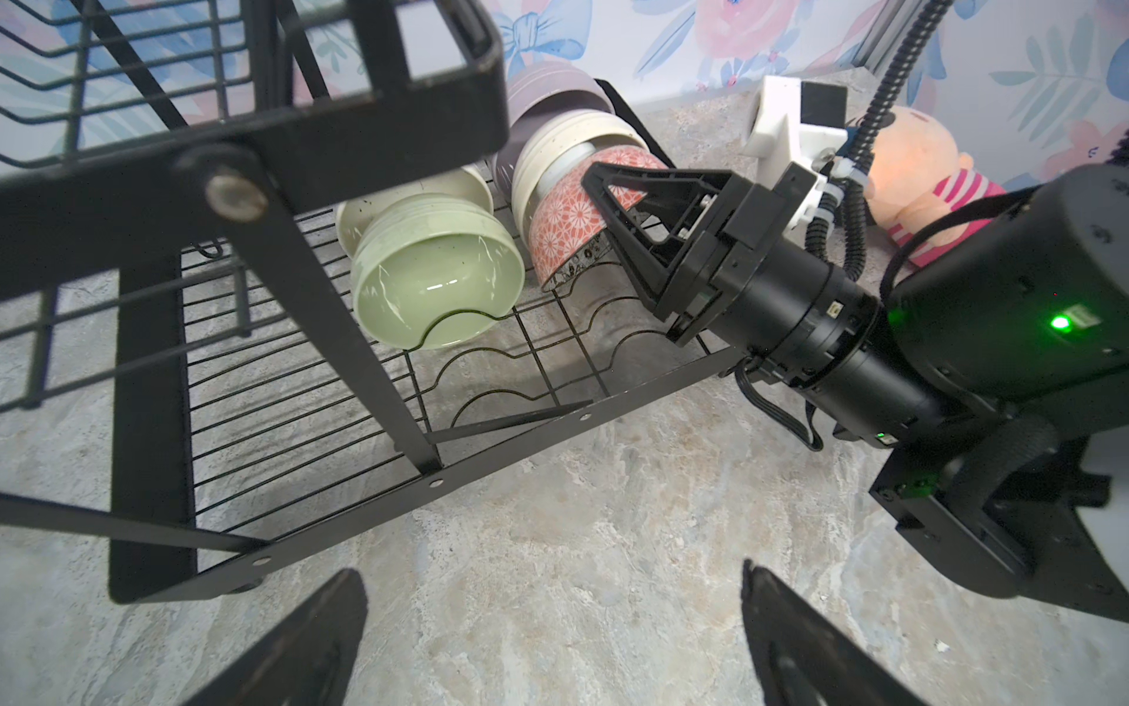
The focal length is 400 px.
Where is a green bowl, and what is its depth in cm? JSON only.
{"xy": [436, 294], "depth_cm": 29.8}
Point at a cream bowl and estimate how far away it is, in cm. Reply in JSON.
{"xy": [563, 142], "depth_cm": 26.1}
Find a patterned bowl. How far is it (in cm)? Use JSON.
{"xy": [563, 226], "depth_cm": 23.7}
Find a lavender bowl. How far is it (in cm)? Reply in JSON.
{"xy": [549, 92], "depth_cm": 28.6}
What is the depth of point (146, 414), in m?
0.240
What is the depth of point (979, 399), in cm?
15.2
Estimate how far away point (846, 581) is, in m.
0.268
